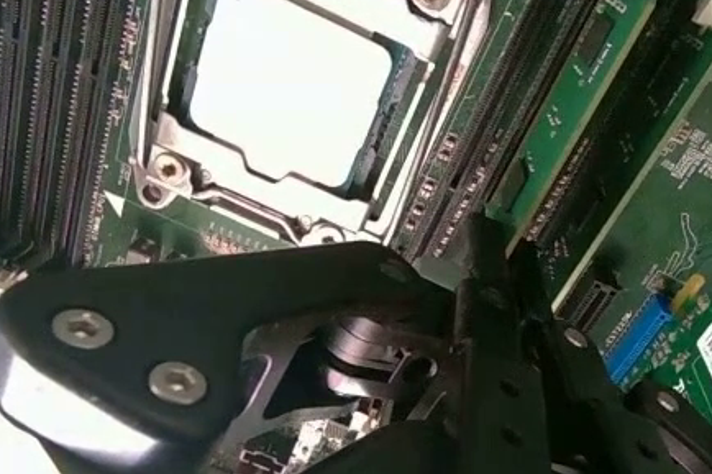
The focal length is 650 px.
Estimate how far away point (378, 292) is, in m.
0.112
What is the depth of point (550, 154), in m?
0.154
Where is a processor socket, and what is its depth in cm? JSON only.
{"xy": [312, 38], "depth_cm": 15.2}
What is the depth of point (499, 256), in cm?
14.4
